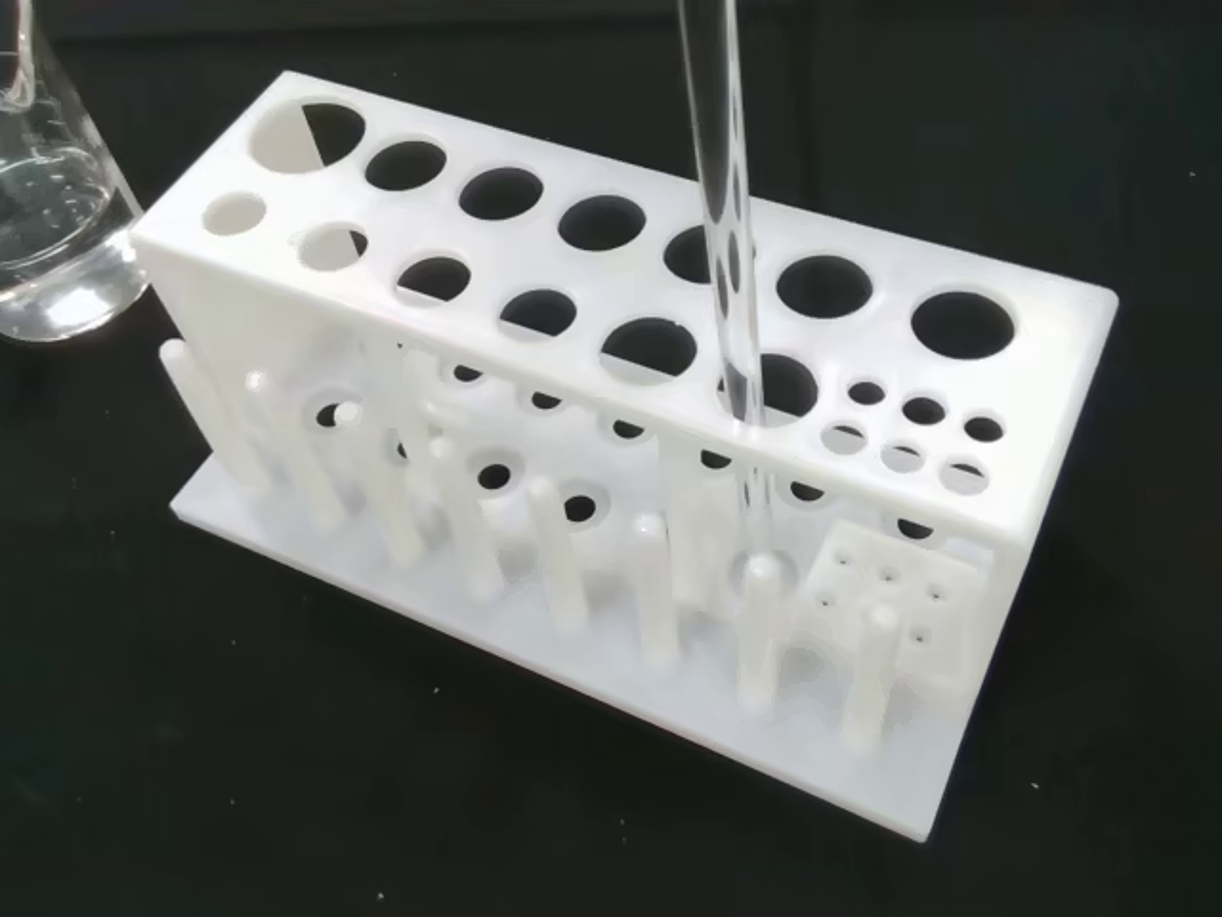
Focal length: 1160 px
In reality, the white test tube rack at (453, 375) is 13.1 cm wide.
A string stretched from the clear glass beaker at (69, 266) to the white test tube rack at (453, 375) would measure 13.0 cm.
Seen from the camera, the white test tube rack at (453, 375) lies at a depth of 36.7 cm.
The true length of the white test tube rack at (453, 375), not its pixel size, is 22.4 cm.
